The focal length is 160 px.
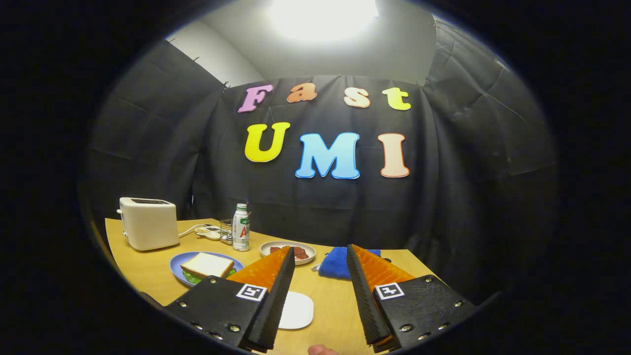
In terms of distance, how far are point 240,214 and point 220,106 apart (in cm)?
118.7

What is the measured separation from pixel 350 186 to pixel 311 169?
0.771 feet

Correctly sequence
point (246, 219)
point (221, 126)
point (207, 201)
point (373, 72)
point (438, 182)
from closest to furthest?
point (246, 219)
point (438, 182)
point (207, 201)
point (221, 126)
point (373, 72)

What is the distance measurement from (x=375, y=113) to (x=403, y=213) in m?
0.708

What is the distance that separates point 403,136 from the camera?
0.810m

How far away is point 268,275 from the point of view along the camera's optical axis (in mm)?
85

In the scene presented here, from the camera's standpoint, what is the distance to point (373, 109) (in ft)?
2.909

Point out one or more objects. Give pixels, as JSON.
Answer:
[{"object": "pale wooden desk", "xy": [148, 266]}, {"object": "leafy greens", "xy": [196, 279]}, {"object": "person", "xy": [322, 350]}]

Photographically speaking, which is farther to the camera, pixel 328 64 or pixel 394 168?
pixel 328 64

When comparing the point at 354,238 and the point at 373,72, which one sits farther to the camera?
the point at 373,72

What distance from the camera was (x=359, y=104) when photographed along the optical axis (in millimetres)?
911

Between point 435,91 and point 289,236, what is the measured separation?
1.474 m

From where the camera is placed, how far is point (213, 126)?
99.4 centimetres

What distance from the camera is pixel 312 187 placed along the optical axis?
84.1cm

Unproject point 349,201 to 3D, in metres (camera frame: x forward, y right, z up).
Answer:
(0.787, 0.150, -0.128)

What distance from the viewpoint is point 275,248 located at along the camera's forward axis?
53.2 cm

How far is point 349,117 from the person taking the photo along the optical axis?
2.950 feet

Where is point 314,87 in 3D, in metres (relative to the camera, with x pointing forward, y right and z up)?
(1.005, -0.040, 0.801)
